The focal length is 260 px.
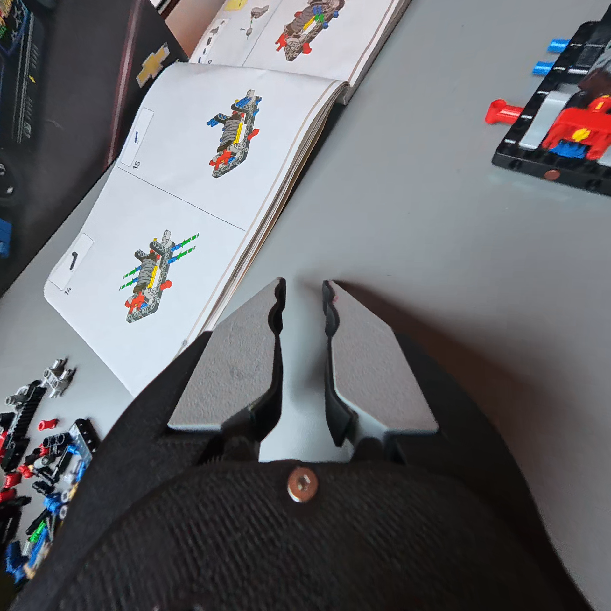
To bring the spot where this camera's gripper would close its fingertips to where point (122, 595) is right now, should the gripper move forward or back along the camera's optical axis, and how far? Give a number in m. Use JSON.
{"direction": "back", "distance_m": 0.114}

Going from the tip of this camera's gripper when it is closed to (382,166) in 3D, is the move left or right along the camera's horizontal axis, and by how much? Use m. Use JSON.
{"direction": "right", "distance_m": 0.049}

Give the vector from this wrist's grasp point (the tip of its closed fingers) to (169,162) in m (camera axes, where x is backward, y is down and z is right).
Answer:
(-0.074, -0.111, -0.119)

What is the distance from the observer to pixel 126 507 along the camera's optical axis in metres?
0.05

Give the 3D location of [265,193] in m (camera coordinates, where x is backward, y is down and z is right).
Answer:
(-0.178, -0.078, -0.028)

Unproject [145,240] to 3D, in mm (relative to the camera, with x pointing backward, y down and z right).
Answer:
(-216, -55, -135)

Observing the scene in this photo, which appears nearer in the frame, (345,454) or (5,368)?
(345,454)

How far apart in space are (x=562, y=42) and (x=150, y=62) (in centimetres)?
31.2

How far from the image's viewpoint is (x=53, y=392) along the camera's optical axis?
20.3 cm

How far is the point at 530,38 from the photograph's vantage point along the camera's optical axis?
0.496 ft

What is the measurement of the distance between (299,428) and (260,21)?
1.117ft

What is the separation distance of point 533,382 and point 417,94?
0.18 metres

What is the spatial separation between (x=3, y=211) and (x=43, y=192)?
0.04 m

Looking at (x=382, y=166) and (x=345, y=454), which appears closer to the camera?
(x=345, y=454)

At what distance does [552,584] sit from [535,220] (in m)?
0.14

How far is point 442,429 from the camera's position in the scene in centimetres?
6.3

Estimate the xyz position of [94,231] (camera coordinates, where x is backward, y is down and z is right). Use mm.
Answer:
(-244, -71, -201)

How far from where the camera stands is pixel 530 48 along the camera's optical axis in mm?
149

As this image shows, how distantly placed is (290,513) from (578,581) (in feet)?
0.43

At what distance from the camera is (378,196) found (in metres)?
0.16

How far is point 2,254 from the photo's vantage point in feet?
0.83

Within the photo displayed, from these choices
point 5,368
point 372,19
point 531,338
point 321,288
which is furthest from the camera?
point 5,368

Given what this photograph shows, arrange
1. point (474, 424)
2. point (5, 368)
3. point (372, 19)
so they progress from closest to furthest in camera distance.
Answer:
point (474, 424), point (372, 19), point (5, 368)

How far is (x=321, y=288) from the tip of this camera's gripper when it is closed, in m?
0.01

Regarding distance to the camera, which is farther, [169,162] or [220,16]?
[220,16]

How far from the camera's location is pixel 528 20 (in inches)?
6.05

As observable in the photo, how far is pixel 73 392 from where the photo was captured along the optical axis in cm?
20.4
